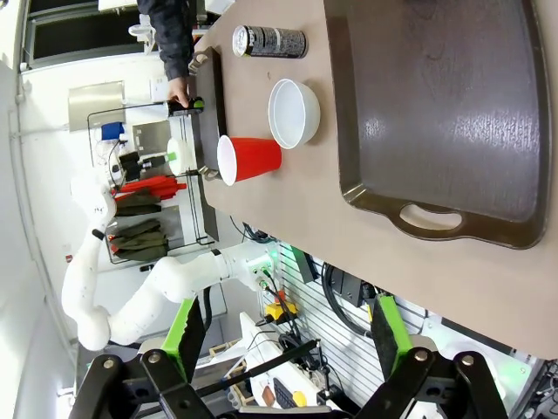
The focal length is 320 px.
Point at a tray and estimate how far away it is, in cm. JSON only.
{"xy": [440, 80], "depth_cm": 28.8}
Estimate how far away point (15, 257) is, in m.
2.473
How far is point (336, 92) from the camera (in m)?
0.406
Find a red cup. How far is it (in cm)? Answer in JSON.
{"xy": [245, 159], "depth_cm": 57.0}
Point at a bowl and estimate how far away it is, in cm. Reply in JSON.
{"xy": [295, 113], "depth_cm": 53.8}
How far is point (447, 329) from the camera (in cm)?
49.4
